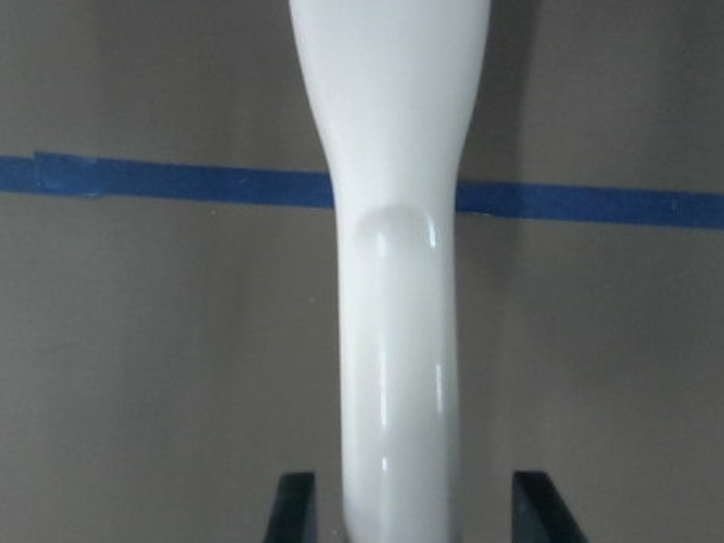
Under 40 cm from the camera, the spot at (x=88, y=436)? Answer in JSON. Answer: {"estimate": true}
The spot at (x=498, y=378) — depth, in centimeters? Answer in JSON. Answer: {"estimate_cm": 21.3}
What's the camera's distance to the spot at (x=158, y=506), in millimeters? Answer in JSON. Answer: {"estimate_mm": 228}
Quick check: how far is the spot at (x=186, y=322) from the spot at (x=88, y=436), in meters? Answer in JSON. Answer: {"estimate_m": 0.050}
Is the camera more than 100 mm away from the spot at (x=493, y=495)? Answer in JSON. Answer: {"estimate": true}
